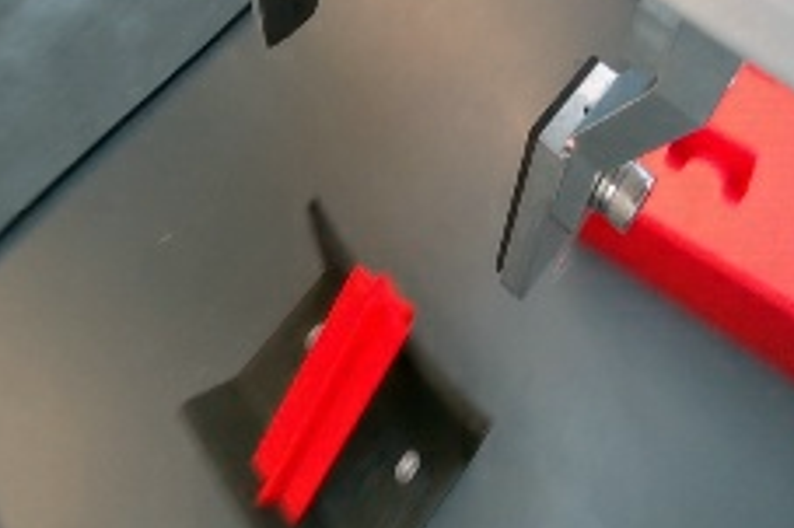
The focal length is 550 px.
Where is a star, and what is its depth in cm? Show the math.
Location: (334, 382)
Edge pixels: (295, 376), (362, 414)
Size in the image = sqrt((362 - 295)^2 + (414 - 376)^2) = 77 px
Physical size: about 3.8 cm
Distance from the camera = focal length * physical size / size in the image = 550 * 3.8 / 77 = 27.1 cm
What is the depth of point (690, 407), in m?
0.305
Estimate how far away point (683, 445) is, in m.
0.299
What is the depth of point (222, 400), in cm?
30.4
